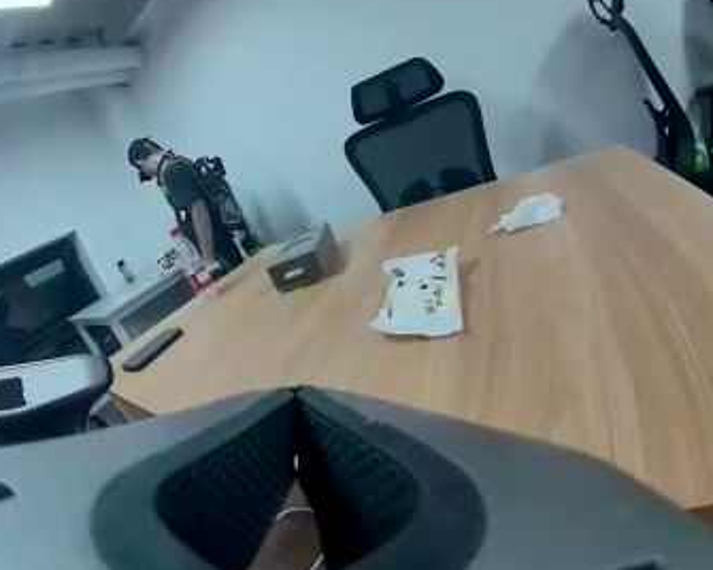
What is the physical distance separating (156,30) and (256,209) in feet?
5.490

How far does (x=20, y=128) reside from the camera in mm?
1533

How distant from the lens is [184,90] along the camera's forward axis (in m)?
1.888

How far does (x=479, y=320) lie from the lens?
14.52 inches

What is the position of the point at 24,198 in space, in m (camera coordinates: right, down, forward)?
(-2.583, -0.597, 1.652)

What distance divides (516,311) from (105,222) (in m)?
3.034

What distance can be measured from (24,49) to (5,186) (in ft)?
4.016

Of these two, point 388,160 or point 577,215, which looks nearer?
point 577,215

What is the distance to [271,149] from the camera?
189.0cm

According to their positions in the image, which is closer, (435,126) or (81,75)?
(435,126)

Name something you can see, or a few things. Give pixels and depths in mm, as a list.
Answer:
- pack (422,292): 412 mm

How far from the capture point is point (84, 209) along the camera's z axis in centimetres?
206.2

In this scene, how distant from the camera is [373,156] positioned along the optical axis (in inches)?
45.87

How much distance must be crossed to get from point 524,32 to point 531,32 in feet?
0.093

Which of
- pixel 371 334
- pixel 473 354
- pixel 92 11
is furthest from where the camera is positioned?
pixel 92 11

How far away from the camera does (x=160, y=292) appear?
175.1cm

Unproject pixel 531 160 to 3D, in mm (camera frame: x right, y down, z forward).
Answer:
(842, -555, 1403)

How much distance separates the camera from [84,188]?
2048 mm
